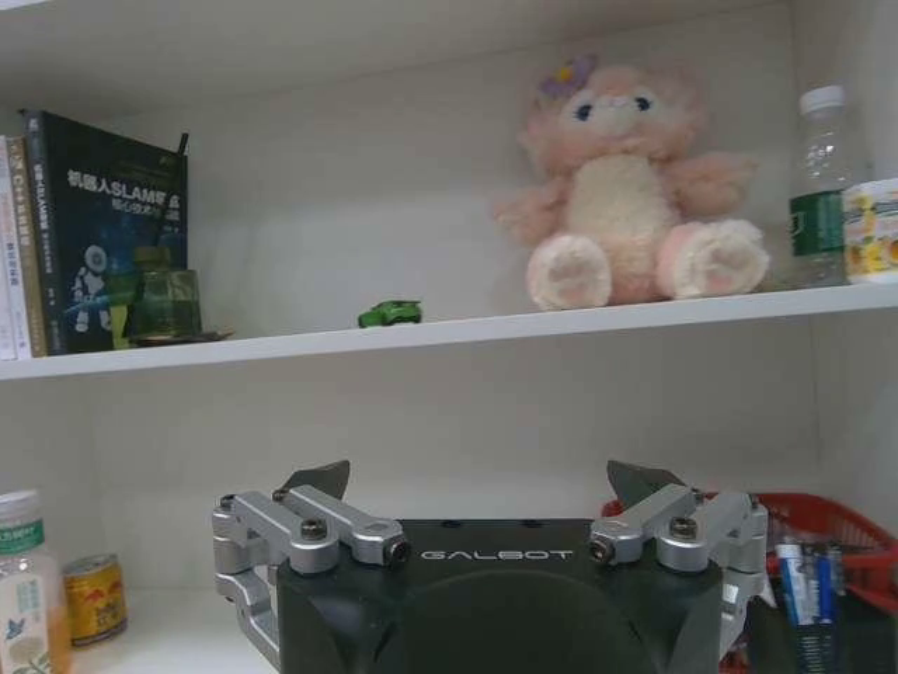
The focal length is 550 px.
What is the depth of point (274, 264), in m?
0.735
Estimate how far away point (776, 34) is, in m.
0.611
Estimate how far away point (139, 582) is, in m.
0.794
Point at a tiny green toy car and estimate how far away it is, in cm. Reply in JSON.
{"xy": [394, 312], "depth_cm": 51.0}
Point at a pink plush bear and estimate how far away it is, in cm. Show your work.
Pixel: (612, 228)
Opposite edges: (535, 187), (753, 167)
Size in the image = √((753 − 535)² + (187 − 167)²) = 219 px
True size ≈ 20.4 cm
Distance = focal length × true size ÷ size in the image = 550 × 20.4 ÷ 219 = 51.2 cm
